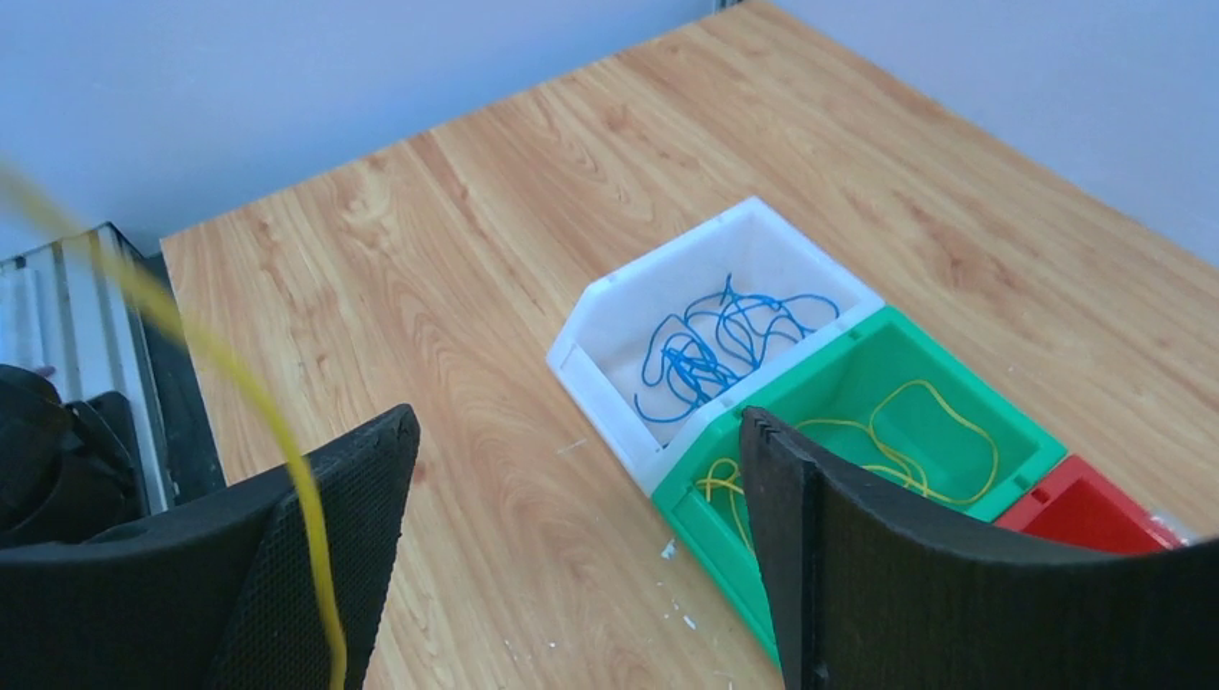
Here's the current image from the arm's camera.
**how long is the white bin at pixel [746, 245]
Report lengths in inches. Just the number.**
7.3

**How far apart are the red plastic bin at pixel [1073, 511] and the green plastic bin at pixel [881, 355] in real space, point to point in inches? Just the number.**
4.8

